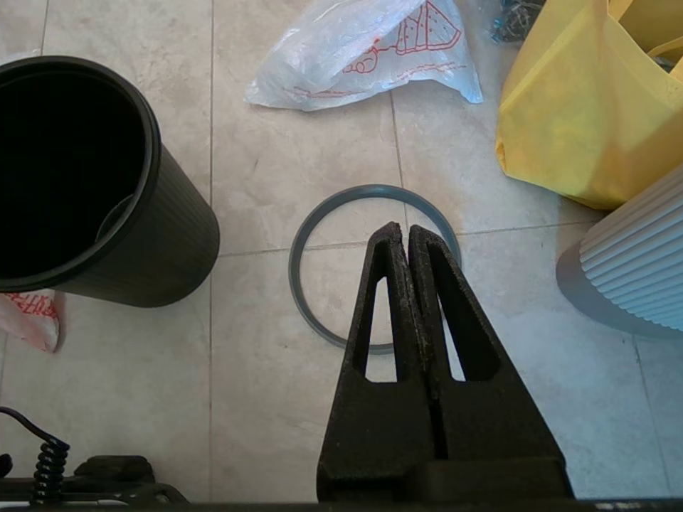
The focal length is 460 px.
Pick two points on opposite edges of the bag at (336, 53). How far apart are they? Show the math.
Actual size: about 31.4 cm
Edges: (266, 57), (467, 48)
Size in pixels = sqrt((467 - 266)^2 + (57 - 48)^2) = 201 px
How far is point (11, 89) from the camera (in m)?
0.49
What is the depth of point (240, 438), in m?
0.62
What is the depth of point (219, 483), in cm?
60.9
